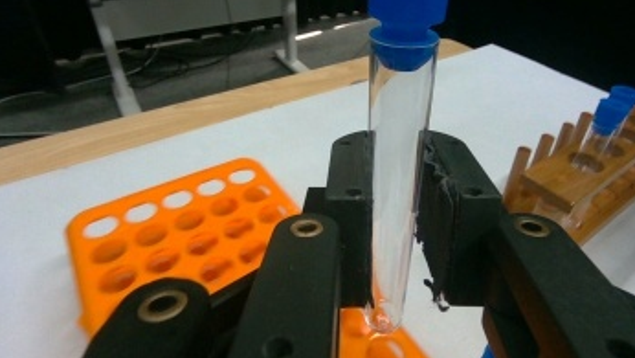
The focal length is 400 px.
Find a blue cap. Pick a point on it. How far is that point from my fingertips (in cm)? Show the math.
Where the fingertips would meet: pixel (393, 160), depth ≈ 11.2 cm
Blue cap: pixel (613, 111), depth ≈ 23.5 cm
Forward = object depth - fingertip depth = 23.5 - 11.2 = 12.3 cm
Right of the fingertips ≈ 14.2 cm
Down from the fingertips ≈ -2.7 cm
Straight-line distance = √(forward² + right² + down²) = √(12.3² + 14.2² + (-2.7)²) = 19.0 cm
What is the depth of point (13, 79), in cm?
143.9
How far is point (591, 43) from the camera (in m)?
1.010
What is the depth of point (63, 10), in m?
1.746
